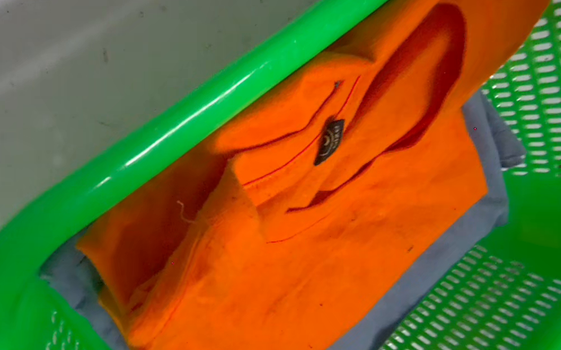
Which of these two is further from the camera: the surface at [309, 133], the surface at [445, 65]? Answer: surface at [445, 65]
How far is the surface at [316, 69] from me, looking through this camera, in inches? No need to be exact. Answer: 6
quick q: the surface at [60, 5] under 2.7in from the cam? Reply YES or NO. Answer: NO
Please report the distance between the lens and the surface at [475, 306]. Use inches. No need to be exact. Answer: 13
the depth at the surface at [61, 64], in inches? No need to be exact. Answer: 7
